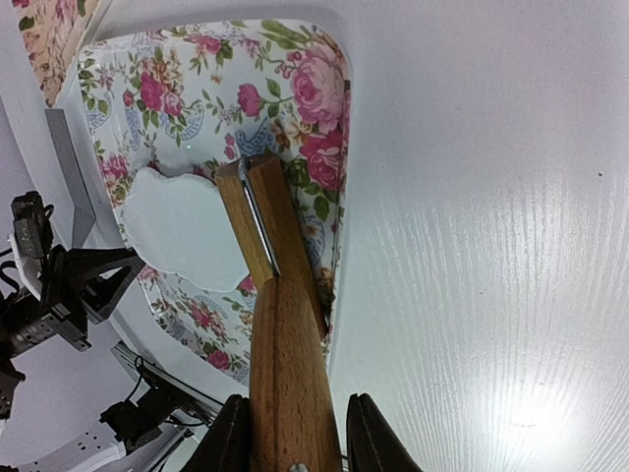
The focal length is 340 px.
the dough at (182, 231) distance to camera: 194 mm
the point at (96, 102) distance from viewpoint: 184 mm
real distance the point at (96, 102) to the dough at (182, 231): 108 mm
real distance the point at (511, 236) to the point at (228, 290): 158 mm
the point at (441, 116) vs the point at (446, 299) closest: The point at (441, 116)
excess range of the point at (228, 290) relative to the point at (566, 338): 92 mm
